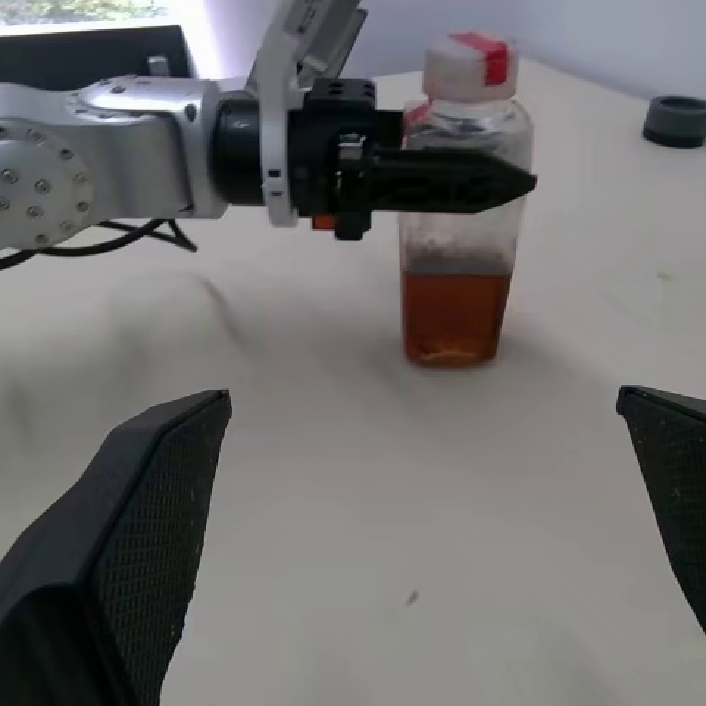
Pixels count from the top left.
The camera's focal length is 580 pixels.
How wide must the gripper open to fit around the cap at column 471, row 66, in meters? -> 0.04 meters
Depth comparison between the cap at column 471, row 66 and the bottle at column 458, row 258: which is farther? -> the bottle
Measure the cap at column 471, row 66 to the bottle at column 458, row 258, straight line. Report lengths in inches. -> 3 inches
